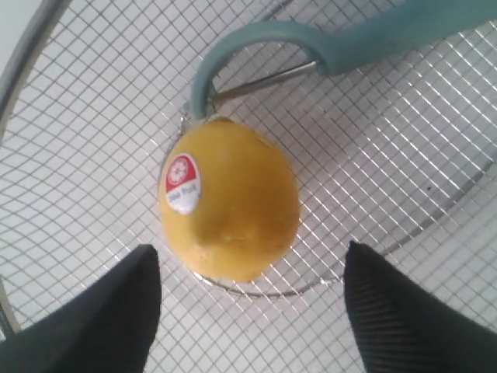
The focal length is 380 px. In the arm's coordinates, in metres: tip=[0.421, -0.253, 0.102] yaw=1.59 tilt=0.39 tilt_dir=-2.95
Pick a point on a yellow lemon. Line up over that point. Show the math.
Yellow lemon: at (229, 200)
Going straight down, the gripper lands at: (255, 259)
Gap right in the picture ≈ -0.009 m
Gap up in the picture ≈ 0.021 m
Picture right, in the arm's axes = (cos(yaw), sin(yaw)) = (cos(1.59), sin(1.59)) = (-0.019, 1.000)
Picture up, in the arm's axes = (-sin(yaw), cos(yaw)) = (-1.000, -0.019)
Move = gap right × picture right + gap up × picture up = -0.009 × (-0.019, 1.000) + 0.021 × (-1.000, -0.019) = (-0.021, -0.009) m
New position = tip + move = (0.421, -0.253) + (-0.021, -0.009) = (0.400, -0.262) m
Length of the move = √((-0.021)² + (-0.009)²) = 0.023 m
Already lined up (within 0.02 m)? 0.023 ≥ 0.02, so no
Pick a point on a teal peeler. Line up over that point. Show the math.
Teal peeler: at (365, 39)
Going straight down, the gripper lands at: (255, 259)
Gap right in the picture ≈ 0.047 m
Gap up in the picture ≈ 0.090 m
Picture right, in the arm's axes = (cos(yaw), sin(yaw)) = (cos(1.59), sin(1.59)) = (-0.019, 1.000)
Picture up, in the arm's axes = (-sin(yaw), cos(yaw)) = (-1.000, -0.019)
Move = gap right × picture right + gap up × picture up = 0.047 × (-0.019, 1.000) + 0.090 × (-1.000, -0.019) = (-0.091, 0.045) m
New position = tip + move = (0.421, -0.253) + (-0.091, 0.045) = (0.330, -0.208) m
Length of the move = √((-0.091)² + 0.045²) = 0.102 m
Already lined up (within 0.02 m)? 0.102 ≥ 0.02, so no
